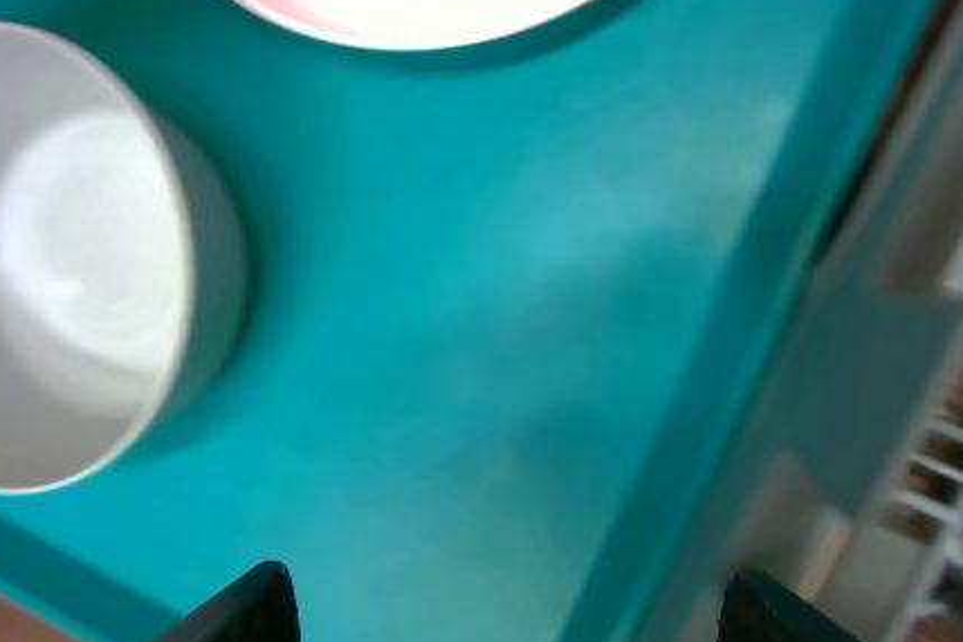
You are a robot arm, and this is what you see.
Operator: To line the hand up with the teal plastic tray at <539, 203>, how far left or right, and how far up or down (centimetres)?
Robot: 0.9 centimeters to the right and 2.1 centimeters up
Operator: the white bowl at <25, 272> less than 40 centimeters from the end effector fingertips
Robot: Yes
Operator: would 20 centimeters of forward travel leave the gripper short of the teal plastic tray
Robot: No
